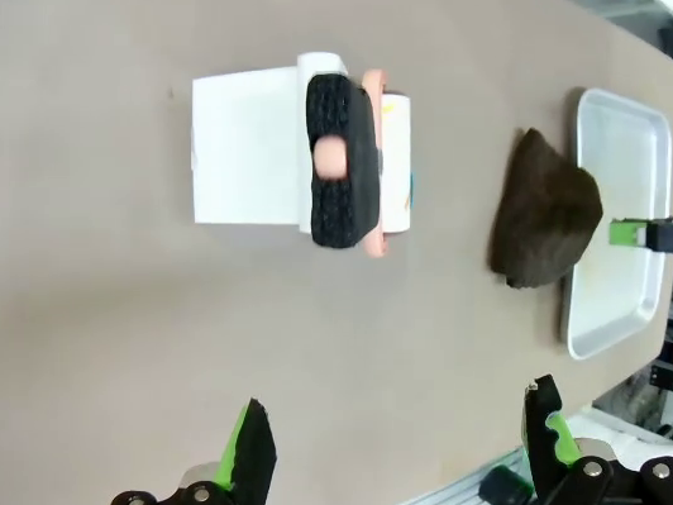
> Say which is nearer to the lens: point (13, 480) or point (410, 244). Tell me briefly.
The nearer to the camera, of point (13, 480) and point (410, 244), is point (13, 480).
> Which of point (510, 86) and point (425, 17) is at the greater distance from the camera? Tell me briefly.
From the camera's viewpoint, the farther of point (510, 86) and point (425, 17) is point (510, 86).
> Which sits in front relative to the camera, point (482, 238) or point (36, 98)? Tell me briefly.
Checking point (482, 238) against point (36, 98), the one with less depth is point (36, 98).
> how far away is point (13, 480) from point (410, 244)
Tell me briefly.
Point (13, 480) lies at a distance from point (410, 244) of about 40.3cm.
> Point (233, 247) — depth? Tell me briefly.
Relative to the camera, point (233, 247) sits at a depth of 33.6cm.
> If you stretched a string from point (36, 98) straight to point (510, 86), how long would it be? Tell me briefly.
The actual distance between point (36, 98) and point (510, 86) is close to 44.4cm.
